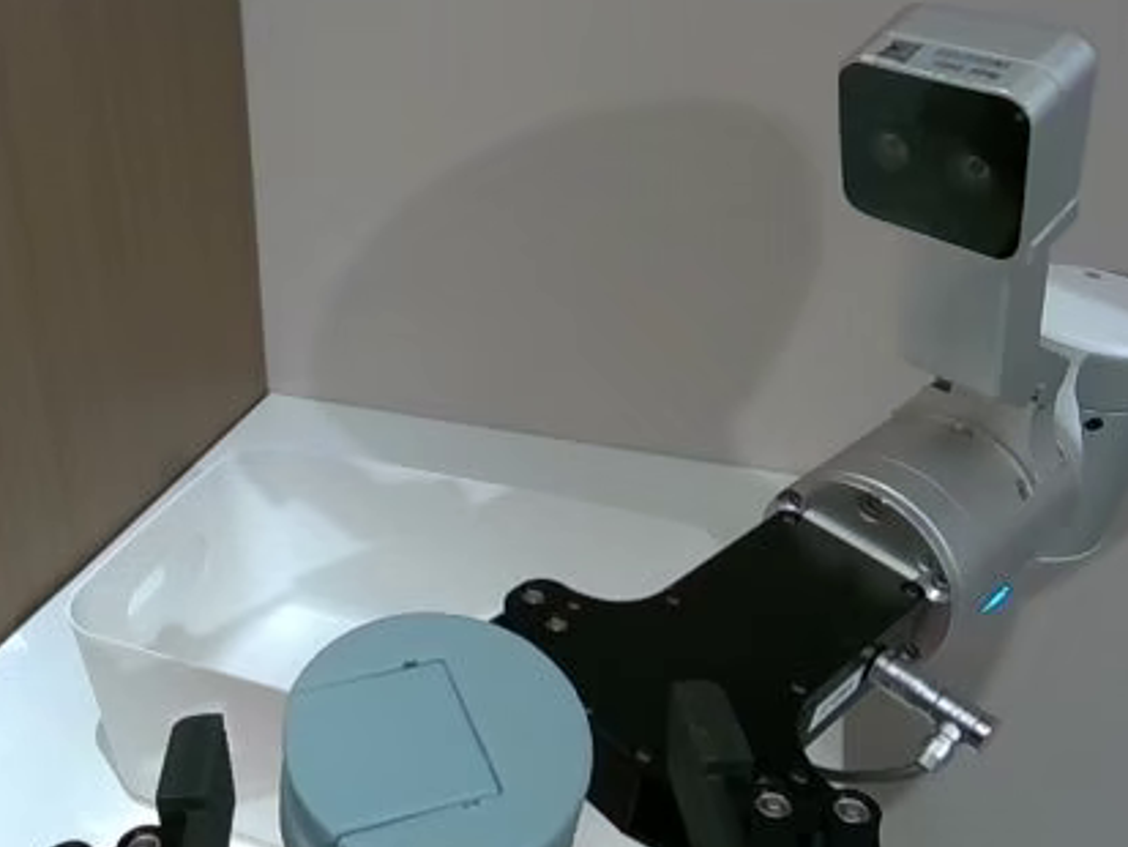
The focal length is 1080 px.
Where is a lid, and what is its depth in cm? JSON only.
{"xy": [435, 766], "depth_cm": 16.4}
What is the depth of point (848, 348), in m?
0.802
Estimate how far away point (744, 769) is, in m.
0.164
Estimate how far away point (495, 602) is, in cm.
64.9
